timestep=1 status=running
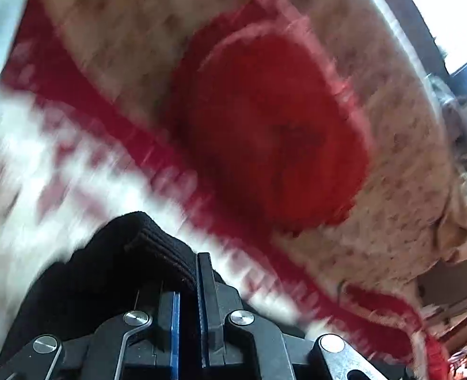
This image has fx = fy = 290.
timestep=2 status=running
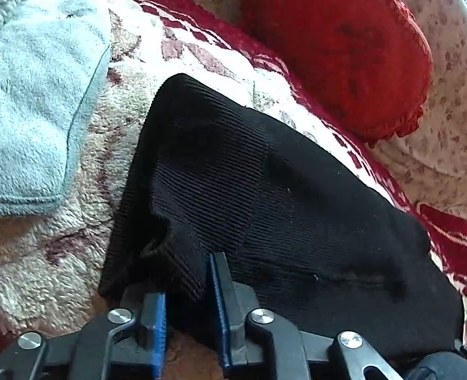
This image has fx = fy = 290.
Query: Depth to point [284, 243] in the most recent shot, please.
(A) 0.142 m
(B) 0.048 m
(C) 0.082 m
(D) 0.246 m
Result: (A)
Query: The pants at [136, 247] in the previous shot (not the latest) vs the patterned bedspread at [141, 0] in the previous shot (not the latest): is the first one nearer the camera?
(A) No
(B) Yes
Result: (B)
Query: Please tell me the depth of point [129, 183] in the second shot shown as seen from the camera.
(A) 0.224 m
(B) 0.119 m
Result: (B)
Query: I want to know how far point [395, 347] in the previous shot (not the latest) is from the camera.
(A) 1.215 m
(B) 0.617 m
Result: (B)
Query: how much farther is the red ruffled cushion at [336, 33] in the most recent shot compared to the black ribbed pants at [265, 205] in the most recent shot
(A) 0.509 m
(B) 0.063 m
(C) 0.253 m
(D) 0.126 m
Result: (C)
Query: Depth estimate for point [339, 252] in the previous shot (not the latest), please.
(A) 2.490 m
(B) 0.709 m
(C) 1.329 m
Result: (B)
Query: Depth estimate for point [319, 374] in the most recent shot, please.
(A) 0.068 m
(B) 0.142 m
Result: (A)
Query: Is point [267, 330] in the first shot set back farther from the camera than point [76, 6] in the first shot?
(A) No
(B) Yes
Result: (A)
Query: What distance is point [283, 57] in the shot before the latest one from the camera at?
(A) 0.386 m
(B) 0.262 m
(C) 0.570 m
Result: (A)
